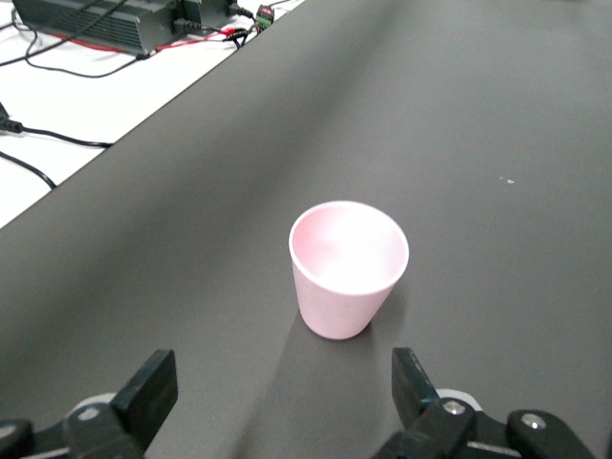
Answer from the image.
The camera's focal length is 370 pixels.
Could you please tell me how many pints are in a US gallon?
Eight pints
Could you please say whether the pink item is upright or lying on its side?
It is upright.
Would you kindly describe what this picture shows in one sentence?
A pink cup stands on a dark grey surface in front of two black gripper fingers, with black equipment and cables on a white surface at the upper left.
Am I right that the point at [452, 409] is closer to the camera than the point at [116, 146], or not?
Yes.
For this image, determine the depth of the point at [194, 248]. Report lengths in inches.
Looks like 13.0 in.
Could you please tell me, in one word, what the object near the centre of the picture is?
Cup
The point at [293, 27] or the cup at [347, 268], farther from camera?
The point at [293, 27].
